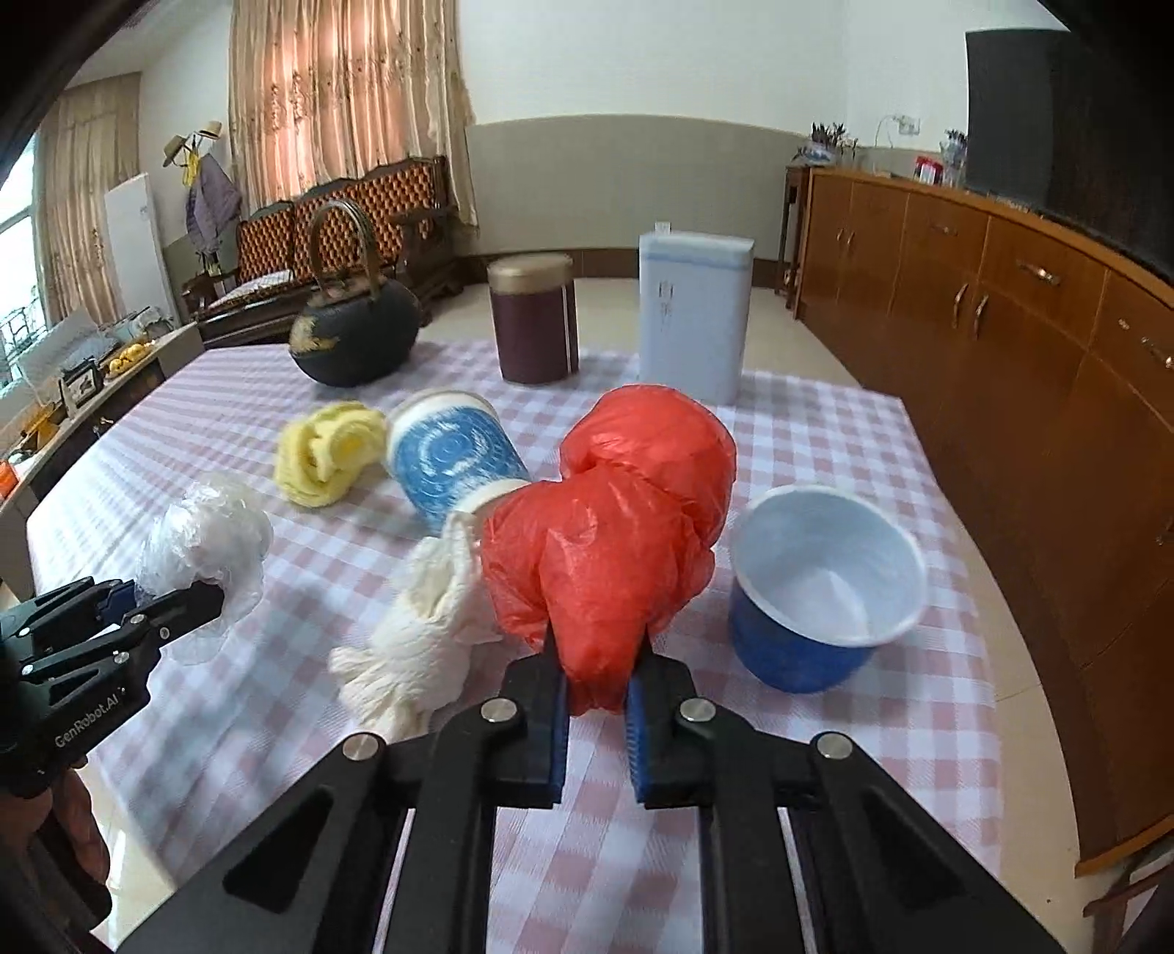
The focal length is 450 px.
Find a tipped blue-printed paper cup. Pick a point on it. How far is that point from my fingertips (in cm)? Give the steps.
Where the fingertips would meet: pixel (596, 631), depth ≈ 12.9 cm
Tipped blue-printed paper cup: pixel (452, 459), depth ≈ 19.6 cm
Ahead = object depth − fingertip depth = 19.6 − 12.9 = 6.7 cm
Right of the fingertips ≈ -6.4 cm
Down from the fingertips ≈ -5.8 cm
Total distance = √(ahead² + right² + down²) = √(6.7² + (-6.4)² + (-5.8)²) = 10.9 cm
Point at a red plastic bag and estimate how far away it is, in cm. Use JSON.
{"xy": [624, 529], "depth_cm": 9.6}
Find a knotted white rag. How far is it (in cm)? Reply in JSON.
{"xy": [426, 632], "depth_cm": 15.2}
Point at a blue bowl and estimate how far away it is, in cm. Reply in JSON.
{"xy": [822, 588], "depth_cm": 20.0}
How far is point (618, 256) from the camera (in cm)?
218.8
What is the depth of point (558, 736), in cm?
7.0
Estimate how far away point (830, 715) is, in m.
0.15
